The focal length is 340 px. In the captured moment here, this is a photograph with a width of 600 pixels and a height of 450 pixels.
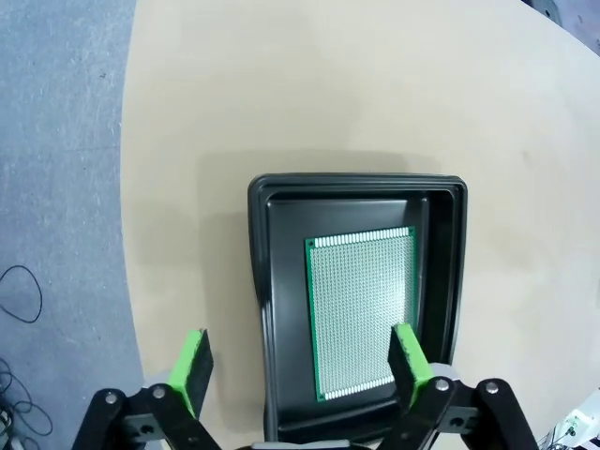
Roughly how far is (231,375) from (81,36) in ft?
3.889

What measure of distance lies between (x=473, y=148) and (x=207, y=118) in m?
0.200

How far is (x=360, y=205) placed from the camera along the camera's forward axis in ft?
0.705

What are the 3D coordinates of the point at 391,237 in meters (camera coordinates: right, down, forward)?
(0.061, 0.005, 0.223)

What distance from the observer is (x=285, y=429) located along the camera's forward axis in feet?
0.708

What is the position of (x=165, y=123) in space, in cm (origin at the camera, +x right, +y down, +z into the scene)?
(-7.7, -6.1, 17.6)

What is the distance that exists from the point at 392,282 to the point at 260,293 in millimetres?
100

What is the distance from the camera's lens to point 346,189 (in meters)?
0.182

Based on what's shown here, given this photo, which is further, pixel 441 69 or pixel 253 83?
pixel 441 69

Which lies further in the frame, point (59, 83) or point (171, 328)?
point (59, 83)

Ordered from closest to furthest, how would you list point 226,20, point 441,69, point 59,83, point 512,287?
point 226,20
point 441,69
point 512,287
point 59,83

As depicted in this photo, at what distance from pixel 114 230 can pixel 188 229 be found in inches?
36.43

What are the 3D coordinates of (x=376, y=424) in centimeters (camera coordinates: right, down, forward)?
(5.7, 14.6, 22.1)

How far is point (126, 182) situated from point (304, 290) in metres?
0.126

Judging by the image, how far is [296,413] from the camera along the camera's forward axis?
0.724ft

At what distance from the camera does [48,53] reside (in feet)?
2.613

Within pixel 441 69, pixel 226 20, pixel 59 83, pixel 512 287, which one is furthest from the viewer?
pixel 59 83

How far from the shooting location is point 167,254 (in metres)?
0.185

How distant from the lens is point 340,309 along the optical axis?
0.220m

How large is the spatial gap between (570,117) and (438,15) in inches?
8.46

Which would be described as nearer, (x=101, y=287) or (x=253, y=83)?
(x=253, y=83)

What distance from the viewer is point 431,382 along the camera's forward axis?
9.7cm

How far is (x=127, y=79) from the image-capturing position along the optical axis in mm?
167
